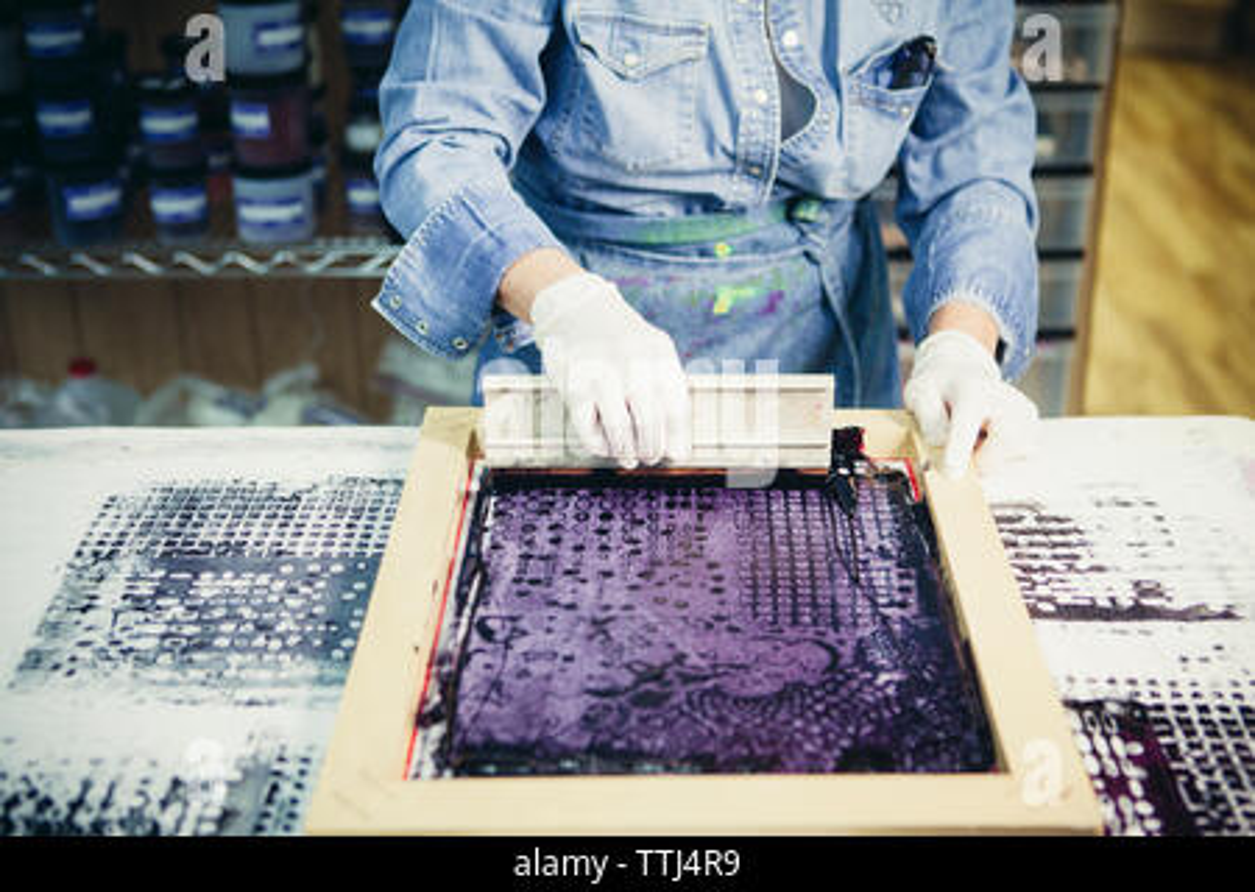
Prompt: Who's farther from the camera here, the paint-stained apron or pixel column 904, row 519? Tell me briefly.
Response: the paint-stained apron

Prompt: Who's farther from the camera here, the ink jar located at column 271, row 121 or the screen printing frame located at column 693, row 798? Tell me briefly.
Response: the ink jar

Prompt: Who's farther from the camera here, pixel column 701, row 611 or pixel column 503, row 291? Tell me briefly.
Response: pixel column 503, row 291

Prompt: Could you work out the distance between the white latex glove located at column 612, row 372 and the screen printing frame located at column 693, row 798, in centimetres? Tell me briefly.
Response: Looks like 39 cm.

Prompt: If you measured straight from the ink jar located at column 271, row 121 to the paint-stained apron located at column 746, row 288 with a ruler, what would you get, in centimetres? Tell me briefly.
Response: Looks like 73 cm.

